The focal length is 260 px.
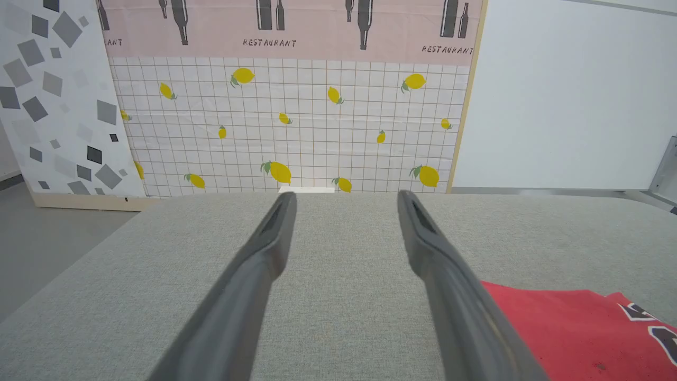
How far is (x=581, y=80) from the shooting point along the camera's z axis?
101.5cm

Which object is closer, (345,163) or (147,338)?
(147,338)

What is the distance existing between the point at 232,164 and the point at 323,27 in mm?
603

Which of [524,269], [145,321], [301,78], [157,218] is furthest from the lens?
[301,78]

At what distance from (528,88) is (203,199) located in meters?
1.245

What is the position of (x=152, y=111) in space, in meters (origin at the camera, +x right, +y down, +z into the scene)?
(-0.683, -0.262, 0.936)

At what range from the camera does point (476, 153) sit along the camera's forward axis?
3.770 feet

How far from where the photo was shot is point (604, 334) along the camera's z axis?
20.3 centimetres

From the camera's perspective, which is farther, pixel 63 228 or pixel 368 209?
pixel 63 228

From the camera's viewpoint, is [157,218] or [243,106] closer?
[157,218]

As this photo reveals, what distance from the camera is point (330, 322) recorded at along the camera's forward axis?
0.812 ft

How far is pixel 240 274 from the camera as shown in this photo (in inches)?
2.68

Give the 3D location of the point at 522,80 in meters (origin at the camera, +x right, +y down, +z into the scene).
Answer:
(0.753, -0.412, 1.021)

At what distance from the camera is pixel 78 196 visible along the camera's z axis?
1098 mm

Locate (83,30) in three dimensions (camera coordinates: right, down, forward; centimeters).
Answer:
(-84.7, -50.8, 81.0)

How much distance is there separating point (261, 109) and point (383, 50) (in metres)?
0.472

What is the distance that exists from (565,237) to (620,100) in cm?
119.0

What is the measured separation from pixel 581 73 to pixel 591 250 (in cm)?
106.6

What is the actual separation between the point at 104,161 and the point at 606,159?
7.289 feet

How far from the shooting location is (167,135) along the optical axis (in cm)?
97.3

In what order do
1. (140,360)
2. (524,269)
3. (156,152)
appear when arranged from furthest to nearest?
(156,152) → (524,269) → (140,360)

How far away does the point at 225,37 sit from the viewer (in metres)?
0.837

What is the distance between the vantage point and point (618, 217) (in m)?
0.444
